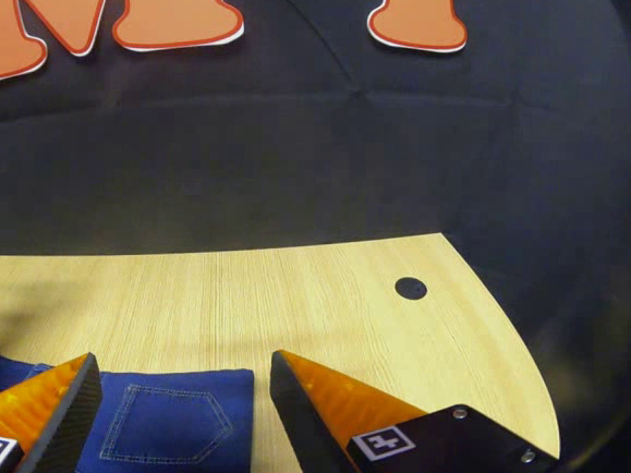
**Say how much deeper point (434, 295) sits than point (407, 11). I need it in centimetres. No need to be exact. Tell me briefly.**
Point (434, 295) is 21 cm farther back.

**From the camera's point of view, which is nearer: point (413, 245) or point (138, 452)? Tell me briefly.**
Should be point (138, 452).

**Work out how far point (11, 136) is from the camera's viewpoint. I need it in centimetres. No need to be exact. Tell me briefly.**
Depth: 33 cm.

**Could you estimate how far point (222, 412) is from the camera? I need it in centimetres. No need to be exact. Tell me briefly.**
33 cm or so.

